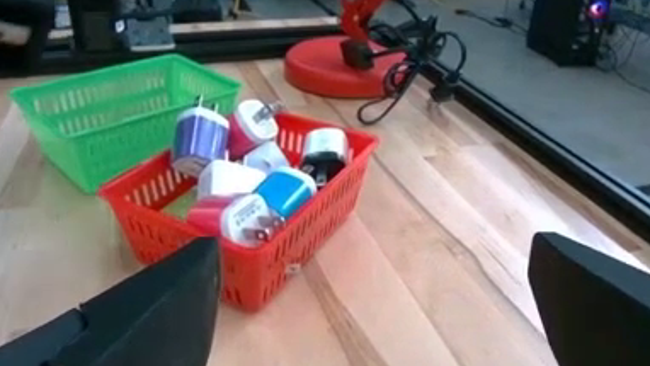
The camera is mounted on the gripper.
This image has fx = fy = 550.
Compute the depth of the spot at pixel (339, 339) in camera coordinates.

30.2 cm

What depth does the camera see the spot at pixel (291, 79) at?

62.4 cm

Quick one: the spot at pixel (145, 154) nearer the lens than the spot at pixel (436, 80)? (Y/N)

Y

